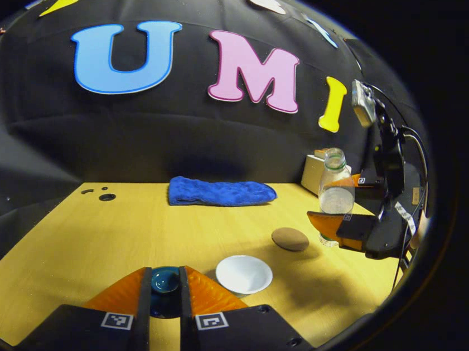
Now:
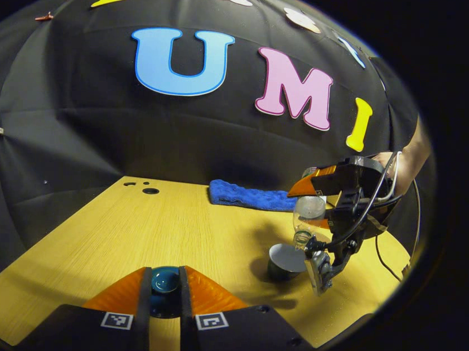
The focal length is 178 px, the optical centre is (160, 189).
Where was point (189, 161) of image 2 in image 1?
[144, 161]
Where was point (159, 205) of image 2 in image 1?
[115, 212]
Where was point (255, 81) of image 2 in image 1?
[207, 67]
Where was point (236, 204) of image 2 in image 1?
[197, 203]
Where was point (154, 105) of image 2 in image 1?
[99, 107]
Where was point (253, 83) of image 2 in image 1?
[205, 70]
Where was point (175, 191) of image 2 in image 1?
[133, 195]
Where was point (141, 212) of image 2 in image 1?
[97, 221]
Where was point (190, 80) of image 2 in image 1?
[133, 75]
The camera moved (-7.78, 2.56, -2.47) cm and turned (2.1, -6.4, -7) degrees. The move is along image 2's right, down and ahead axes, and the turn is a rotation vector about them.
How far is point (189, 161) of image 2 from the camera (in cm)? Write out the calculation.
Match in image 1: (144, 161)
Lens distortion: too large to triangulate
Depth by eye: about 62.2 cm
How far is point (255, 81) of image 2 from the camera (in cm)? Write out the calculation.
Match in image 1: (207, 67)
Lens distortion: too large to triangulate
Depth by eye: about 41.6 cm
